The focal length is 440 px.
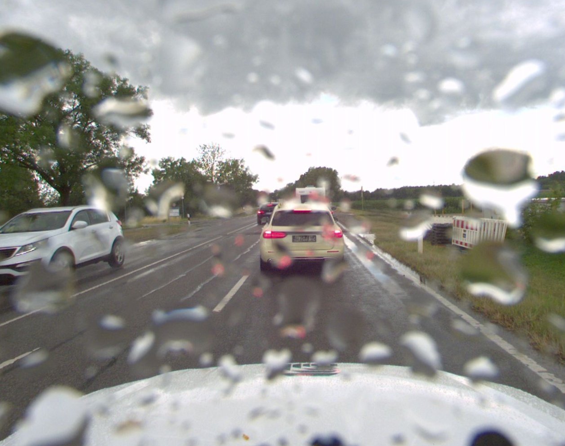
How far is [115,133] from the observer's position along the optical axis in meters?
27.3

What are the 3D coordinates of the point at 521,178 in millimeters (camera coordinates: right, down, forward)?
(8053, -1479, 14400)

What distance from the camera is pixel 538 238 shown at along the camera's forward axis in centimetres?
1388

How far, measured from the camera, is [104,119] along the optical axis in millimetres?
29282

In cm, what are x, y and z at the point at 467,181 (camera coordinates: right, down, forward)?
(1166, -258, 2709)

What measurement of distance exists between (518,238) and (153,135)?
25.1m

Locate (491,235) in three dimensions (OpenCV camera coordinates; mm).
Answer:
(6421, 366, 13264)

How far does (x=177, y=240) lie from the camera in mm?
19956

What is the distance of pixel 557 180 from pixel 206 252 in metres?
10.8

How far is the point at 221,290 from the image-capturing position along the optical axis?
7.63 metres

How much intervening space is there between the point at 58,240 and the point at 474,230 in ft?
37.8

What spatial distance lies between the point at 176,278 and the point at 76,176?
2638 centimetres

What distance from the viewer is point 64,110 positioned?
96.8 ft

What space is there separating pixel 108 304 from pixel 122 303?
0.20m

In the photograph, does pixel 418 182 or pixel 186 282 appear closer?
pixel 186 282

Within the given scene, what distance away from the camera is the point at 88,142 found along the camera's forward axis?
30.3 meters

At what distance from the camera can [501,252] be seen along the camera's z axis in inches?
529

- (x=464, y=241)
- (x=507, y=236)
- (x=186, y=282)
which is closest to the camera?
(x=186, y=282)

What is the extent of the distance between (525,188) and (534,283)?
741cm

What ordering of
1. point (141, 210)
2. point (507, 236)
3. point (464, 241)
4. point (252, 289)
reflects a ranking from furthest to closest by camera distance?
point (141, 210)
point (507, 236)
point (464, 241)
point (252, 289)

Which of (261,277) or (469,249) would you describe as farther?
(469,249)

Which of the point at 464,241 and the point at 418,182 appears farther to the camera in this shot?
the point at 464,241

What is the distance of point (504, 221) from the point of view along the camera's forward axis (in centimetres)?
1326
